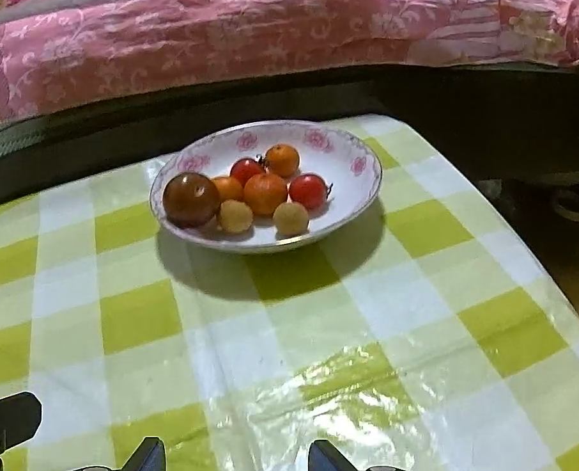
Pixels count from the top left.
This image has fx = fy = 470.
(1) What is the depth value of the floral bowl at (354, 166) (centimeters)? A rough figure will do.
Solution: 40
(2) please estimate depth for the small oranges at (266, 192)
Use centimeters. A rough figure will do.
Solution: 36
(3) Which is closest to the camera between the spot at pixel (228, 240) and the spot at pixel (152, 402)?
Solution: spot at pixel (152, 402)
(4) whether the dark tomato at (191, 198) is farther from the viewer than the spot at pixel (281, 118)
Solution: No.
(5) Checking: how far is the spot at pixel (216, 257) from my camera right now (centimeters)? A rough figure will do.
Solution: 35
